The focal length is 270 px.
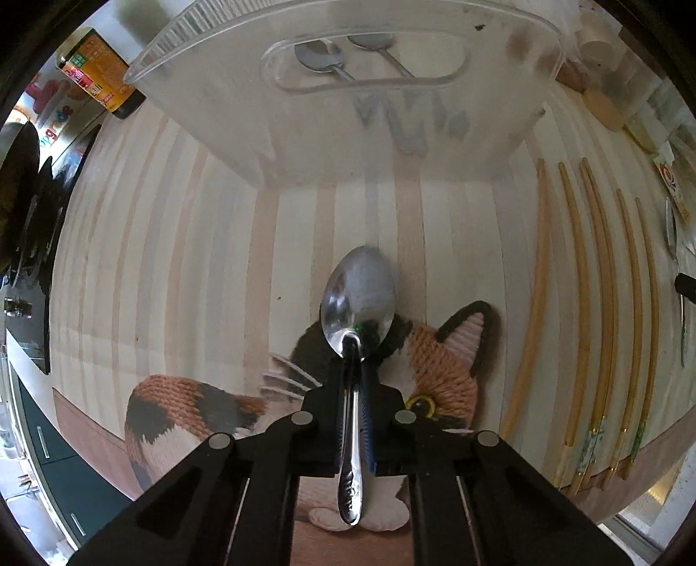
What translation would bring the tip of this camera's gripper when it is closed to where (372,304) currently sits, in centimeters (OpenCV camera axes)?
(1.0, -3.0, -0.9)

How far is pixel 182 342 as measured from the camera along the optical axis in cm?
14.2

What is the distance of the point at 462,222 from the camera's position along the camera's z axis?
0.13 metres

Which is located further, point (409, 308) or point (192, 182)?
point (192, 182)

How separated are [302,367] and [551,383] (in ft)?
0.45

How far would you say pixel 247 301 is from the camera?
0.453 feet

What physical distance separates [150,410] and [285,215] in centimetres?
16.8

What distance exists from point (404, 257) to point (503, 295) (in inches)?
2.18

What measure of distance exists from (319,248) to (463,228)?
0.247 ft

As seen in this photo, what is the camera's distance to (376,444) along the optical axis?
0.07m

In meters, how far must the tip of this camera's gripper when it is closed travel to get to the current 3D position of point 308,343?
0.02

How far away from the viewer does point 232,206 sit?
0.478 ft

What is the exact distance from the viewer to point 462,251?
4.96 inches

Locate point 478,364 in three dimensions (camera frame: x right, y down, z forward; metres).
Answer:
(0.064, 0.036, 0.120)

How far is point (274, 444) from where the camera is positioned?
64 mm

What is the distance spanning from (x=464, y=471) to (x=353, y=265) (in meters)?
0.10

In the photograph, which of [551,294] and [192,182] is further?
[192,182]

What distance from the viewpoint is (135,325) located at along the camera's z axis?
0.15 m

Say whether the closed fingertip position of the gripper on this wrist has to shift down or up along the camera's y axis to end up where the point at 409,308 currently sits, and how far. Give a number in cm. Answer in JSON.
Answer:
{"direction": "up", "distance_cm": 2.7}

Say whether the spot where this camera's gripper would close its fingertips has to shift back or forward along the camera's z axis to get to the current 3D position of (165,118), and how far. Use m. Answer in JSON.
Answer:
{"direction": "forward", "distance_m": 0.041}

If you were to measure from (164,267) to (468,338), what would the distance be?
0.627 feet

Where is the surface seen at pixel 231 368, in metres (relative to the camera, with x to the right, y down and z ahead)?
(-0.067, 0.042, 0.135)

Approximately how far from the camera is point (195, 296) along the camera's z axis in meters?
0.14

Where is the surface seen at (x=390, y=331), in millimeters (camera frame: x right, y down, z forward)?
(19, 18, 126)

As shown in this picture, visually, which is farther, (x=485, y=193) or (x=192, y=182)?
(x=192, y=182)
